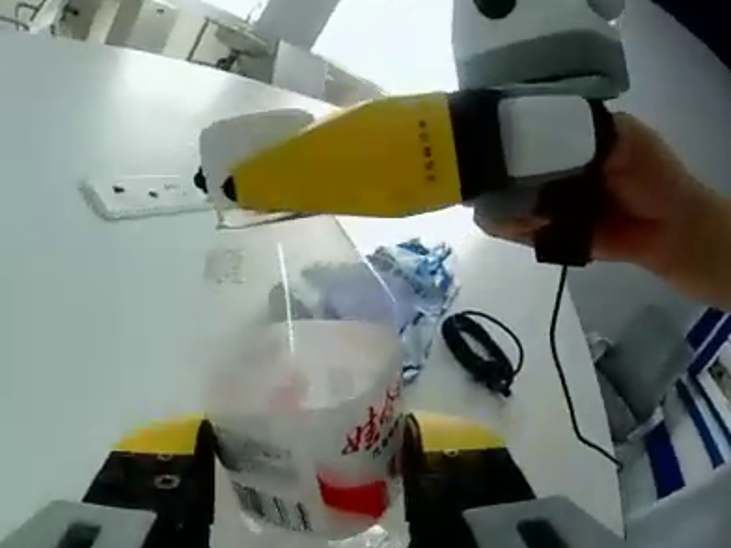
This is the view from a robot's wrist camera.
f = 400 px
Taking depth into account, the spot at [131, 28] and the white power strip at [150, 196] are 3113 millimeters apart.
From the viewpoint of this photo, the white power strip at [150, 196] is 295 millimeters away.
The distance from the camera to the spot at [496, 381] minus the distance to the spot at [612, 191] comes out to 232 millimeters.
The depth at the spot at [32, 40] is 404 millimeters.
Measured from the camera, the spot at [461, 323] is 453 millimeters away.
